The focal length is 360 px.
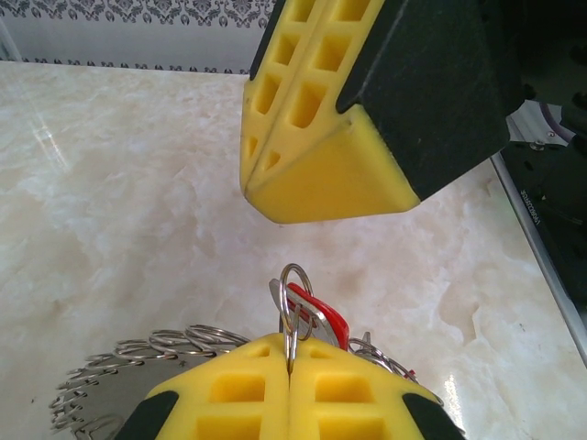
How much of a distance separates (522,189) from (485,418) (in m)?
0.23

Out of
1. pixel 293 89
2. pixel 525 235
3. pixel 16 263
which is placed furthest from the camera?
pixel 525 235

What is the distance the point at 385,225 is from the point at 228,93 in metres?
0.29

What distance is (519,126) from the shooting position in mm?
423

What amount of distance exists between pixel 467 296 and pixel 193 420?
25.5 centimetres

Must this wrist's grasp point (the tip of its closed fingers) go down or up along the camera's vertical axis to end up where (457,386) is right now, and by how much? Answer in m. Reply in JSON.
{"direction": "down", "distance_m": 0.066}

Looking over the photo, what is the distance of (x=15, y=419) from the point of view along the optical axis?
20.6 centimetres

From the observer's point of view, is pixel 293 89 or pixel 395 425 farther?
pixel 293 89

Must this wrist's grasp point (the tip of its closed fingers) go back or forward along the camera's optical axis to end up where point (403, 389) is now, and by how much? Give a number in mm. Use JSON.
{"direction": "back", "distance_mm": 29}

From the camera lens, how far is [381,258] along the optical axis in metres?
0.29

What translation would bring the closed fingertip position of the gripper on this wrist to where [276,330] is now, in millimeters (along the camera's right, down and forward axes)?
(-8, 39, 152)

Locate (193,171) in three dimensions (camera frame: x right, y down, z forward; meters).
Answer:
(-0.094, -0.051, 0.361)

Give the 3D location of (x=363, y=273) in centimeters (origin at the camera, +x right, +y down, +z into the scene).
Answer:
(5.9, 3.9, 27.8)

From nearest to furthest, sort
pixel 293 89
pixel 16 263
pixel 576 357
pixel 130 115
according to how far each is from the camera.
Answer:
pixel 293 89 < pixel 576 357 < pixel 16 263 < pixel 130 115

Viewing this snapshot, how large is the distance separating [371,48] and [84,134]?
0.42m

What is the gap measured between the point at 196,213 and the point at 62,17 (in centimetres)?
47.8

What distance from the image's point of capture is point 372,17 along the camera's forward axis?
0.07m

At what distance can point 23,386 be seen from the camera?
8.59 inches

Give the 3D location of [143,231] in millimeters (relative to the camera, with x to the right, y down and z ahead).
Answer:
(-122, 7, 306)

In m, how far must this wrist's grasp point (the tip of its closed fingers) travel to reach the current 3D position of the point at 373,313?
0.17

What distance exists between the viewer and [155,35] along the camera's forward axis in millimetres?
563

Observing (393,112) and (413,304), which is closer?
(393,112)

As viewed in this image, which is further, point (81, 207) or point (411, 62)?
point (81, 207)

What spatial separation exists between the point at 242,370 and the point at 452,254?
0.26 m

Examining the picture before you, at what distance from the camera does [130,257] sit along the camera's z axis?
0.29 m

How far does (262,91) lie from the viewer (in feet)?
0.33

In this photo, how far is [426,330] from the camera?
0.806ft
